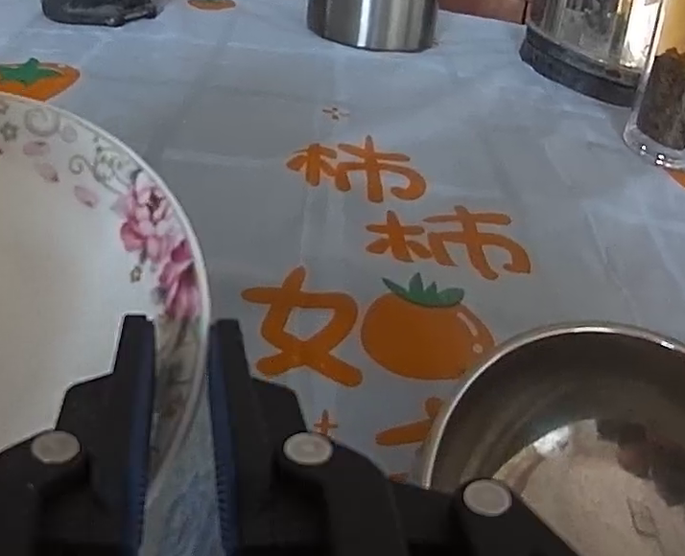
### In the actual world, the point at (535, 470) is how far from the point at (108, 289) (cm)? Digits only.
12.6

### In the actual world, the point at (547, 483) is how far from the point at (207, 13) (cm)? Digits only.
54.4

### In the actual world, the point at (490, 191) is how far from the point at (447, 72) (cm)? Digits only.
20.1

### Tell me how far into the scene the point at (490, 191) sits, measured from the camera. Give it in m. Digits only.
0.339

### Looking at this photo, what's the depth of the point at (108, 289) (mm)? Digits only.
145

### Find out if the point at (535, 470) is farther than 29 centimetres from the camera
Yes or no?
no

